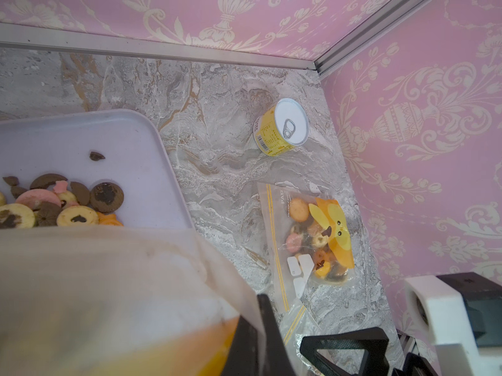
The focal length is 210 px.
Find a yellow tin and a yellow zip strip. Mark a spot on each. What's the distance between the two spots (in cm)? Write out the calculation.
Yellow tin: pixel (281, 129), depth ≈ 32.7 cm
Yellow zip strip: pixel (271, 209), depth ≈ 34.3 cm
Difference in the image plane ≈ 11.8 cm
Depth difference = 34.3 − 32.7 = 1.6 cm
Distance = √(difference in the image plane² + depth difference²) = √(11.8² + 1.6²) = 11.9 cm
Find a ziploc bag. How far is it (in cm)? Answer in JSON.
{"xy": [304, 221], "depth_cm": 36.8}
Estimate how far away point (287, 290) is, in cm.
31.0
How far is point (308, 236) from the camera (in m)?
0.36
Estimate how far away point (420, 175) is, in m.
0.47
